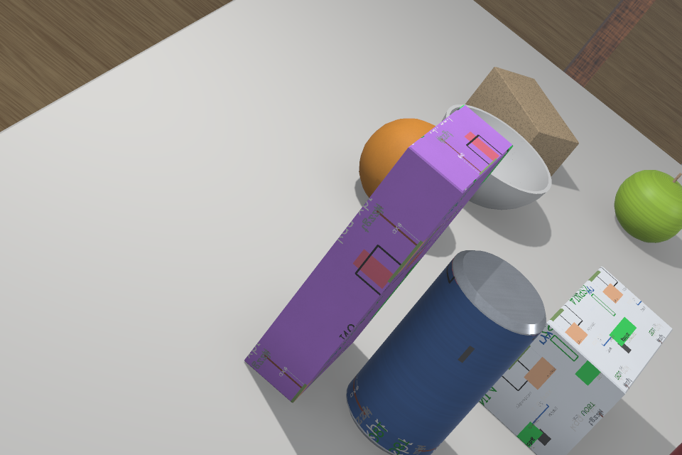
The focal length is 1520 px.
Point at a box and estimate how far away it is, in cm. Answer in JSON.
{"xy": [526, 114], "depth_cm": 130.2}
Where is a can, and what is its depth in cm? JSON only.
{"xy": [445, 354], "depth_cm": 86.5}
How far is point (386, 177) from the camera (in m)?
0.822
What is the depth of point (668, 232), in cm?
133.0
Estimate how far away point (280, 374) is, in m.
0.888
